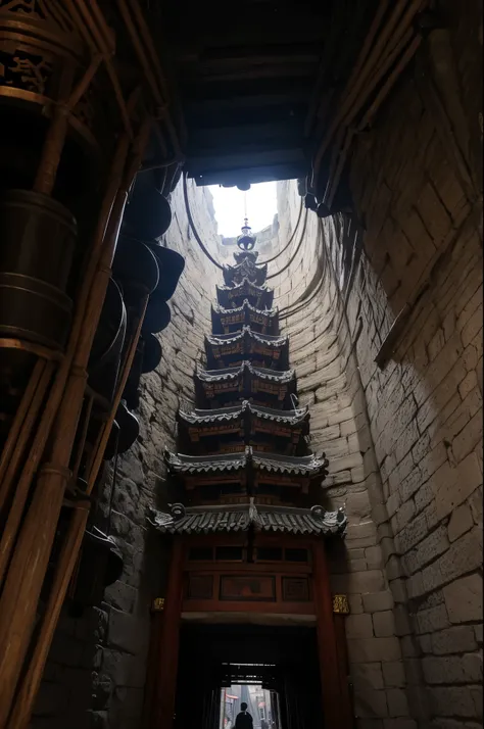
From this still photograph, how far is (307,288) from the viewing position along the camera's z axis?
9688 millimetres

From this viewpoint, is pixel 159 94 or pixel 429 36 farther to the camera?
pixel 159 94

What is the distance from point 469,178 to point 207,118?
11.9 feet

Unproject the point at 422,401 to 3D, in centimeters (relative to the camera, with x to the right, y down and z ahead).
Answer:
(161, 33, 398)

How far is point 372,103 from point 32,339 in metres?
3.91

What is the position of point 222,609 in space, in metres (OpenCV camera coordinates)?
(-0.24, 2.90, 5.29)

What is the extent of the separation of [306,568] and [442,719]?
214 cm

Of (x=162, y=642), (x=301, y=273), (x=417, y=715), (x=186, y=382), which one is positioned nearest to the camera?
(x=417, y=715)

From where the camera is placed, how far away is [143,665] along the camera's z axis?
16.3 ft

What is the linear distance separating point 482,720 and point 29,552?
315cm

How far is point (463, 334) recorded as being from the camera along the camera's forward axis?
325cm

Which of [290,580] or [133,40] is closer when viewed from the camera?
[133,40]

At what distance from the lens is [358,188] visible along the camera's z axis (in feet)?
16.2

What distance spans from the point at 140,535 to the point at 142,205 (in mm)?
3925

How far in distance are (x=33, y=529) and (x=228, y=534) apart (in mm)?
3695

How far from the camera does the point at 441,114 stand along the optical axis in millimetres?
3281

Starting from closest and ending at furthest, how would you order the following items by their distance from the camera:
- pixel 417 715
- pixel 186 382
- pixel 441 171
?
1. pixel 441 171
2. pixel 417 715
3. pixel 186 382

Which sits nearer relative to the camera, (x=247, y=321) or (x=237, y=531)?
(x=237, y=531)

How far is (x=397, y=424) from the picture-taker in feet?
15.5

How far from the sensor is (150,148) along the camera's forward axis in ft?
16.3

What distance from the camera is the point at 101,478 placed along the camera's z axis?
4.43 meters

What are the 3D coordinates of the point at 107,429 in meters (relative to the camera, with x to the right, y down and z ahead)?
(-1.01, 0.49, 3.34)

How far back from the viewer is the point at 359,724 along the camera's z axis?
15.1 ft
